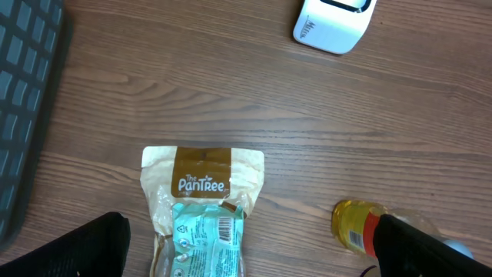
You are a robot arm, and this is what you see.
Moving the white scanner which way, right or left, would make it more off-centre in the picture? right
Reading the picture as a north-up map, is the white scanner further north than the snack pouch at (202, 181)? yes
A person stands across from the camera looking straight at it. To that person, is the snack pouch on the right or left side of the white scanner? right
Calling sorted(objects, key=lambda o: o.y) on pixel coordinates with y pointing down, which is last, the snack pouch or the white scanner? the snack pouch
